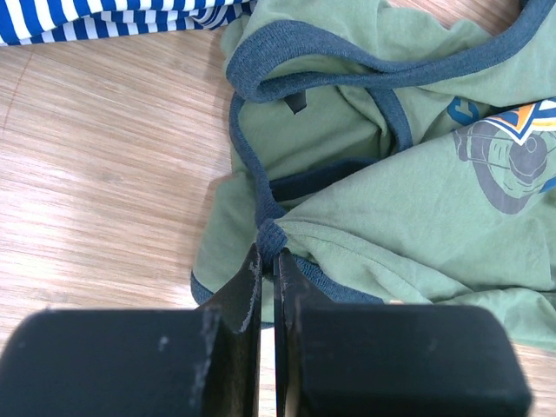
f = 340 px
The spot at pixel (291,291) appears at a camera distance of 9.2 cm.
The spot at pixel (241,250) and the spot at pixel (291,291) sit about 10.7 cm from each other.
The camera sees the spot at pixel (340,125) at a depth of 20.7 cm.
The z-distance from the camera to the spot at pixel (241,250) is 19.5 cm.
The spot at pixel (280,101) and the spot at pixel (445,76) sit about 10.3 cm from each other.
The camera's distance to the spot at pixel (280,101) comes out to 19.5 cm.
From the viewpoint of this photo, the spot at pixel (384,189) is 18.7 cm away.
